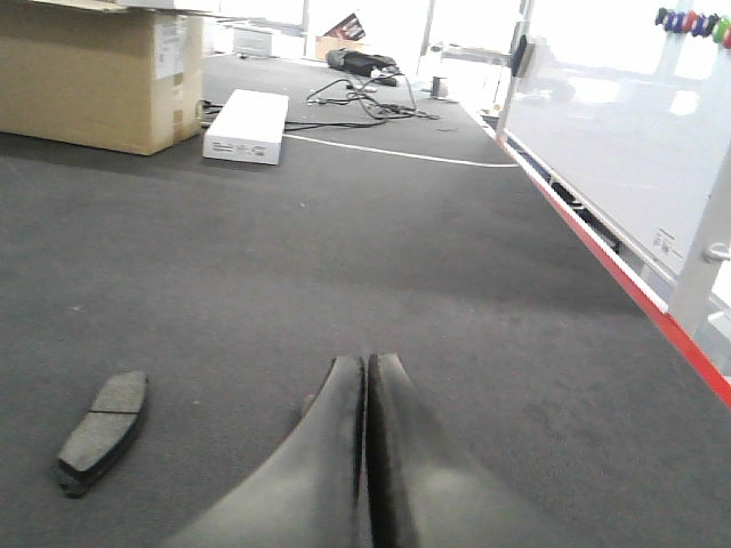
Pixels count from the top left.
sensor-to-spot at x=231, y=475 distance: 0.375m
sensor-to-spot at x=636, y=369 distance: 0.571m
sensor-to-spot at x=352, y=114 distance: 1.759m
sensor-to-spot at x=548, y=24 distance: 1.460m
sensor-to-spot at x=292, y=267 distance: 0.681m
